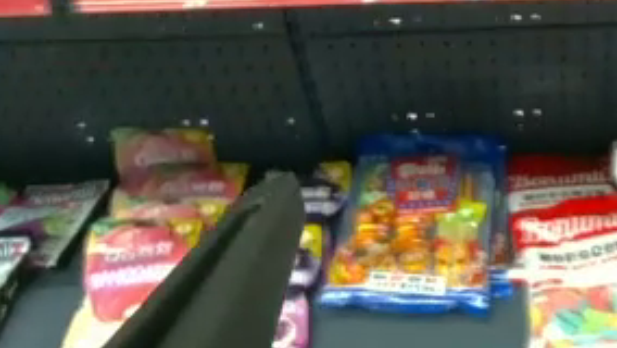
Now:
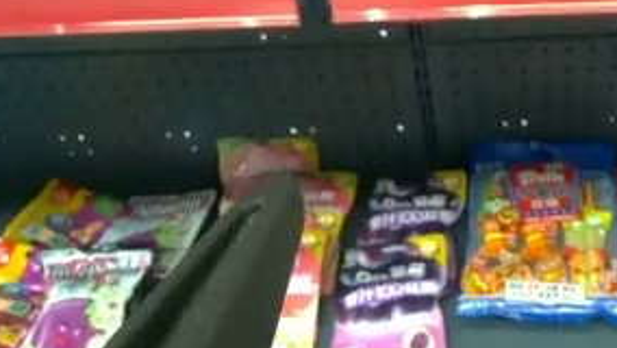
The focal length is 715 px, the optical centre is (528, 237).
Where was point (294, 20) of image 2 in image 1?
[47, 10]
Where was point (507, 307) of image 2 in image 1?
[369, 297]
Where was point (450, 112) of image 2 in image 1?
[337, 104]
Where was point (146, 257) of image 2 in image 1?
[24, 244]
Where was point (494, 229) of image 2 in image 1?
[366, 220]
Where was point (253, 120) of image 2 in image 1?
[144, 111]
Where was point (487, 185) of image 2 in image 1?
[368, 177]
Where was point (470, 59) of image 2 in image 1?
[349, 52]
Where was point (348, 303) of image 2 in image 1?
hidden
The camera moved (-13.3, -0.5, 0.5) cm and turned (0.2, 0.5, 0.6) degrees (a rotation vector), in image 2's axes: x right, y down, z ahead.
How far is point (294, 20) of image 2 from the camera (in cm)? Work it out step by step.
In image 1: (47, 10)
Lens distortion: small
With the camera's turn undone = (47, 10) rotated by (-0.2, -0.5, -0.6) degrees = (36, 17)
Parallax in x = 36 - 294 = -258 px
Pixels from centre = 36 - 528 = -492 px
Depth = (focal length * move right - pixels from centre * move ahead) / parallax = (715 * (-13.3) - (-492) * 0.5) / (-258) = (-9509.5 - (-246)) / (-258) = -9263.5 / (-258) = 35.9 cm
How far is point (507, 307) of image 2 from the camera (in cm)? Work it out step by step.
In image 1: (369, 297)
Lens distortion: small
With the camera's turn undone = (369, 297) rotated by (-0.2, -0.5, -0.6) degrees = (363, 301)
Parallax in x = 363 - 507 = -144 px
Pixels from centre = 363 - 528 = -165 px
Depth = (focal length * move right - pixels from centre * move ahead) / parallax = (715 * (-13.3) - (-165) * 0.5) / (-144) = (-9509.5 - (-82.5)) / (-144) = -9427 / (-144) = 65.5 cm
